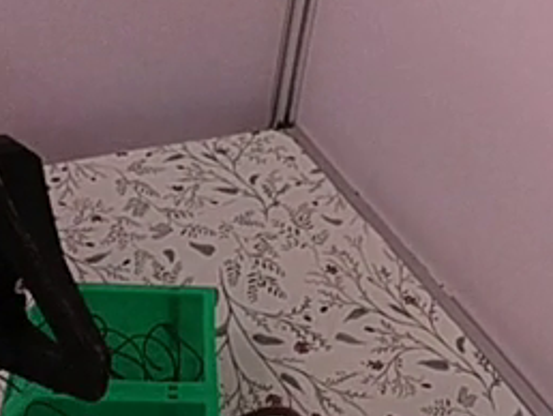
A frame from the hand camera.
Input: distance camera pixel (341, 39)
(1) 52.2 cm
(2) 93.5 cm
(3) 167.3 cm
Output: 2
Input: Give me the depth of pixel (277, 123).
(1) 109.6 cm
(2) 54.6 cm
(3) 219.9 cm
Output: 1
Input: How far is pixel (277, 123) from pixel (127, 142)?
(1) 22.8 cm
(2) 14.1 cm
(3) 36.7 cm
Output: 1
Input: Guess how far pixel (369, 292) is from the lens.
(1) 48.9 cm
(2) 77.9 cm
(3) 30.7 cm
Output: 2
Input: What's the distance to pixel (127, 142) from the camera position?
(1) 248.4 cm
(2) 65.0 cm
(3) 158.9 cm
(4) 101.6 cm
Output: 4
